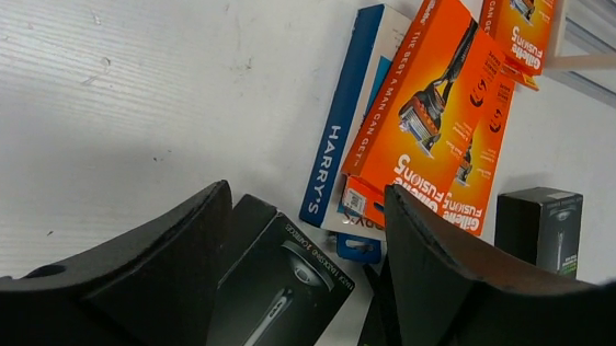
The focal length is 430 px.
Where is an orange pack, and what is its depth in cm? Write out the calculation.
Location: (411, 141)
Endpoints: (379, 222), (465, 9)
Apparent size = sqrt((465 - 379)^2 + (222 - 9)^2) = 230 px
Real size ≈ 19.4 cm
Distance = focal length * real size / apparent size = 430 * 19.4 / 230 = 36.3 cm
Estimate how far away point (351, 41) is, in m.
0.372
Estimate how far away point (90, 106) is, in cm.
26.6
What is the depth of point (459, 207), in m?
0.440
